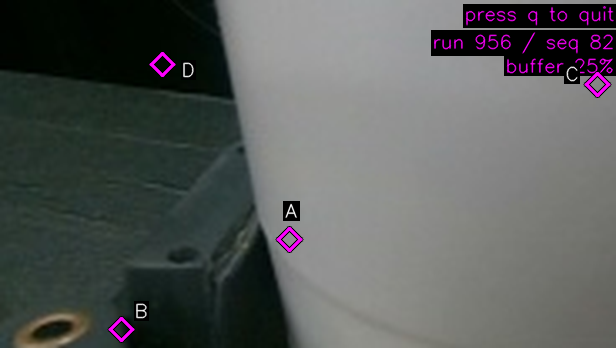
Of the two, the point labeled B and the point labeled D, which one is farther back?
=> point labeled D
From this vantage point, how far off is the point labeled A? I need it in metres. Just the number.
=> 0.069
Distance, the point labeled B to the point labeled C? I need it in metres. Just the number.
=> 0.050
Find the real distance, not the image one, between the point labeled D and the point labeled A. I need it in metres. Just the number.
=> 1.439
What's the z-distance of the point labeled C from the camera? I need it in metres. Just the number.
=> 0.045
